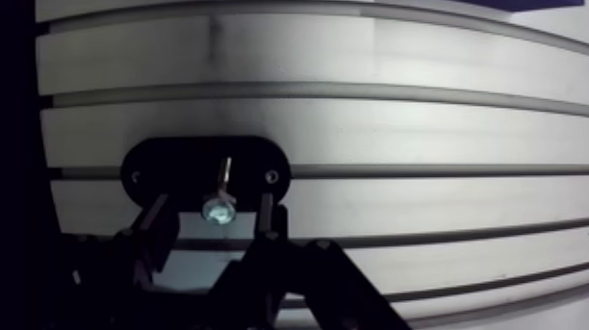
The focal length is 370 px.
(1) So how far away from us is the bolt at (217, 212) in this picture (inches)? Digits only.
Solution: 6.8
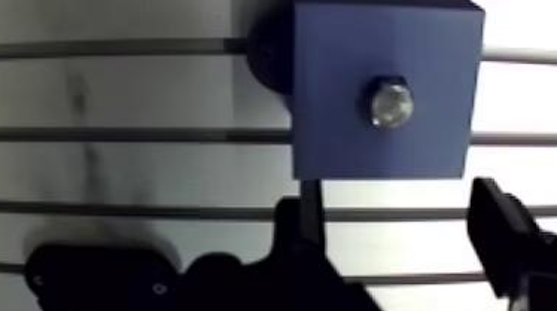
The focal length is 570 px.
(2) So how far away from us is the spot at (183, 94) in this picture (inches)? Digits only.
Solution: 11.7
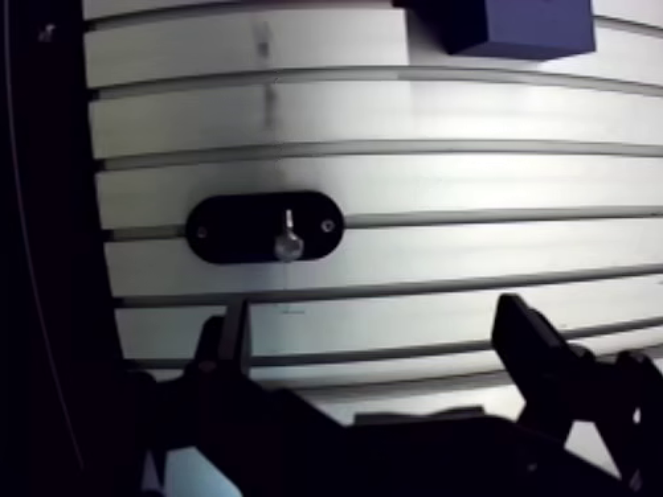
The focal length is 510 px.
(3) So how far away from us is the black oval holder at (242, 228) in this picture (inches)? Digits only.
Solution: 12.7
